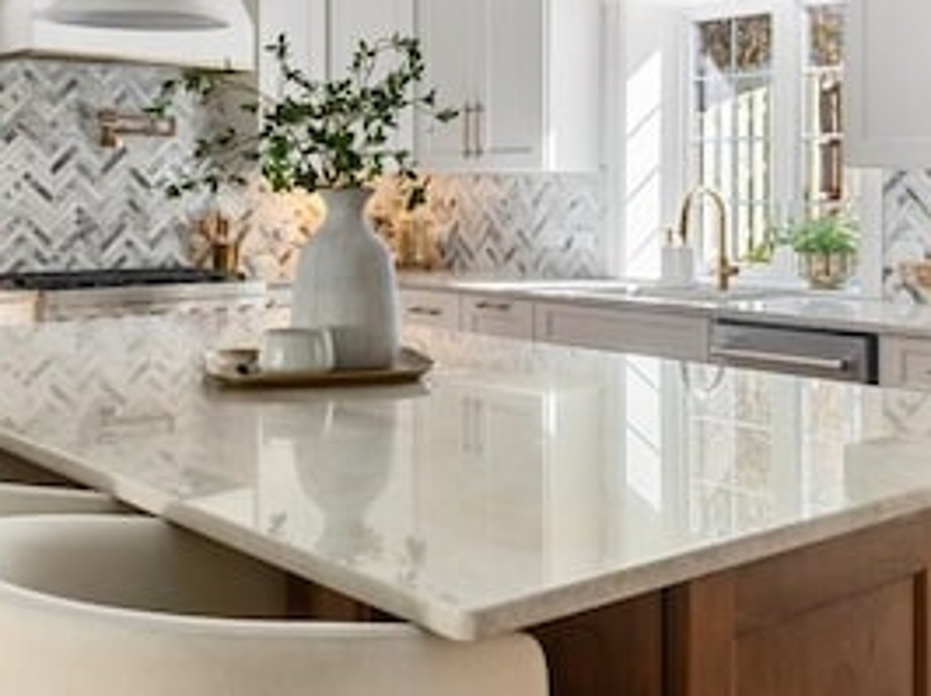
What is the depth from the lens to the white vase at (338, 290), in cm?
254.1
